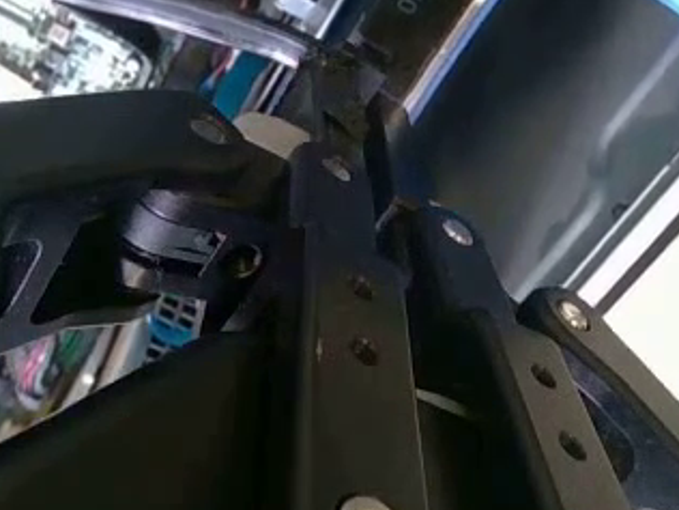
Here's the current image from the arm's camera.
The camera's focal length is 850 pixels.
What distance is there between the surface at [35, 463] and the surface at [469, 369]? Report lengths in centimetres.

4.8 cm

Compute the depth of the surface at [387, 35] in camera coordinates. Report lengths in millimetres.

147 mm

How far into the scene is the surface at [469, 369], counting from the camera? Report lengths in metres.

0.097 m

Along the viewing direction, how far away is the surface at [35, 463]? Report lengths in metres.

0.066 m

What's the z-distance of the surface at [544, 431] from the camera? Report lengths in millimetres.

84 mm

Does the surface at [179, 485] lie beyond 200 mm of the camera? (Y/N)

N

